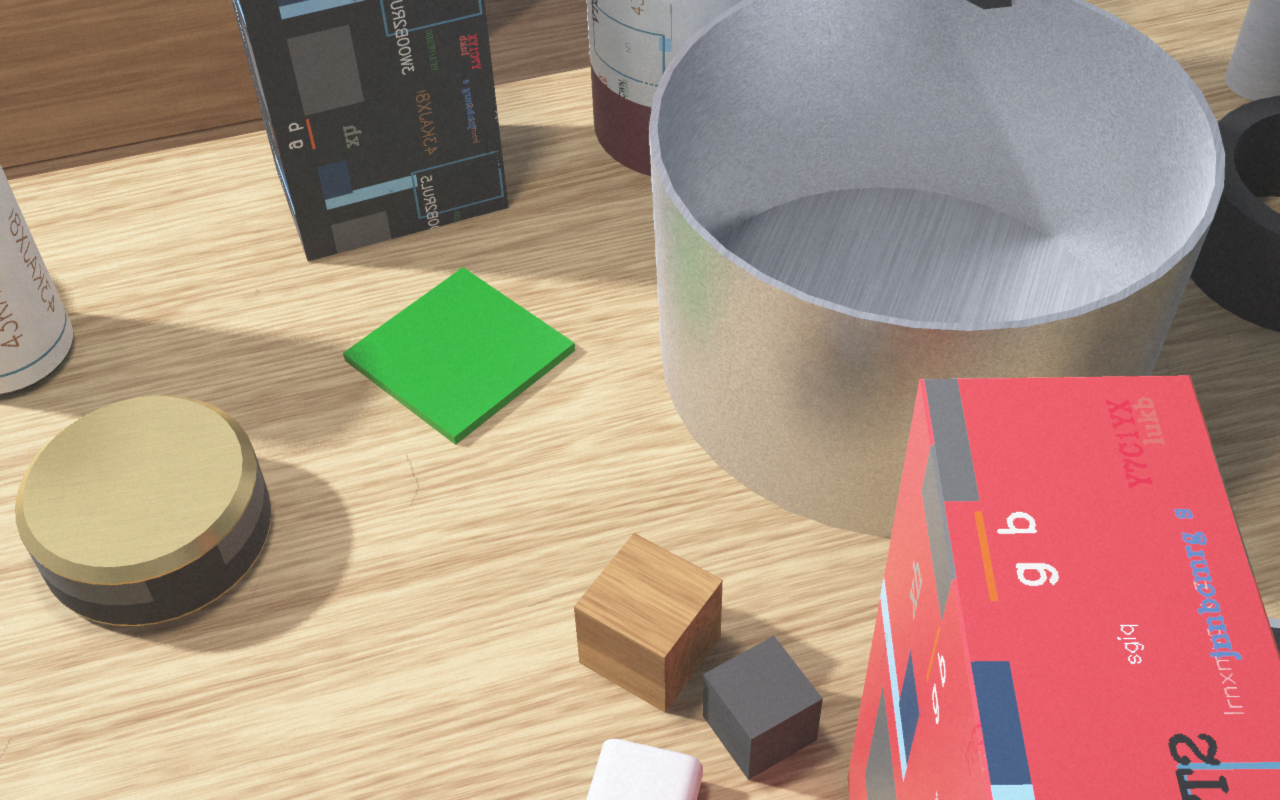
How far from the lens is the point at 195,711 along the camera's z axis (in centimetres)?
51.3

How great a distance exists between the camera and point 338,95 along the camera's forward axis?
1.969 feet

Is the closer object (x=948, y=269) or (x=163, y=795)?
(x=163, y=795)

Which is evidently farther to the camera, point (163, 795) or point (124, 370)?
point (124, 370)

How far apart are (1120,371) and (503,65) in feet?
5.461

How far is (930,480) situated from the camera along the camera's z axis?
1.082ft

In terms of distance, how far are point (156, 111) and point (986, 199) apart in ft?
5.027

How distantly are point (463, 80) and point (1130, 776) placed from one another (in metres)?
0.428

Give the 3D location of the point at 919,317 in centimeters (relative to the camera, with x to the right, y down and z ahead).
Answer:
(11.6, -3.4, 62.2)

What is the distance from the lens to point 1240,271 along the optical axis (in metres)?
0.610

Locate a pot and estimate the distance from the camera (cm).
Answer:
(910,221), 66.0 cm

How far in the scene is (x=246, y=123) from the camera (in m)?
2.002

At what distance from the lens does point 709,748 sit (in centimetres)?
50.0

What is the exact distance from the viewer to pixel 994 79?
62.0cm

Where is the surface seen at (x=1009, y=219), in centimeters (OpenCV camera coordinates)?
(16.2, -7.9, 65.9)

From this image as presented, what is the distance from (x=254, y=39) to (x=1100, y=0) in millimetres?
439

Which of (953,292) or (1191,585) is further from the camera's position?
(953,292)

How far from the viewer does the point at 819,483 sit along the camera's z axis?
54.1 centimetres

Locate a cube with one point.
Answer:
(649, 621)
